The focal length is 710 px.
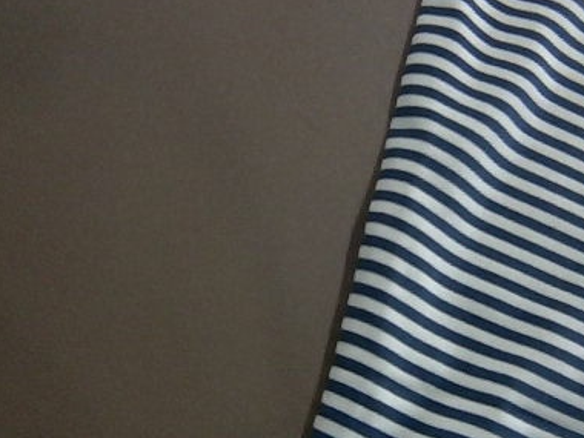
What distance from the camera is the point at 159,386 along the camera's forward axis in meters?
0.166

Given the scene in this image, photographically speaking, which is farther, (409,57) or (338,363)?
(409,57)

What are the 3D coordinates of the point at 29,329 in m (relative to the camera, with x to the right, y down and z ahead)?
(-0.060, 0.026, 0.165)

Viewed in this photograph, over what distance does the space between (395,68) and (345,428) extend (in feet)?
0.315

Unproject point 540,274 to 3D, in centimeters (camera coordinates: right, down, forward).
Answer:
(6.6, 1.5, 18.8)

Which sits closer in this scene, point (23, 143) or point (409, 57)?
point (23, 143)

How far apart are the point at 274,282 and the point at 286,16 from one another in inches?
2.81

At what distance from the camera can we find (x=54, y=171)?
17.5 centimetres

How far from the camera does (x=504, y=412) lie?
17.5 centimetres

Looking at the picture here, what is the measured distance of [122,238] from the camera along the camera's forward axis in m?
0.173

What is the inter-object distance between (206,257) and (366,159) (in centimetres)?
4.9

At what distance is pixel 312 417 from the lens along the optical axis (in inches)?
6.71

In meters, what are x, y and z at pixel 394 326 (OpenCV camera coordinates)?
(0.025, 0.027, 0.174)

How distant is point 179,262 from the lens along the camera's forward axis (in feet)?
0.571

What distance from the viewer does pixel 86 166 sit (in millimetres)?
176

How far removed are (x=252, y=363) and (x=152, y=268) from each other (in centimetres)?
3.3

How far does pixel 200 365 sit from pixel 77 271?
36mm

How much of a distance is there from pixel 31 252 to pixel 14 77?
0.044m

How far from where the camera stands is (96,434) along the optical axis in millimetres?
162

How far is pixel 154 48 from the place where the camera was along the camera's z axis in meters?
0.186

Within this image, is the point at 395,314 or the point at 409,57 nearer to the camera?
the point at 395,314
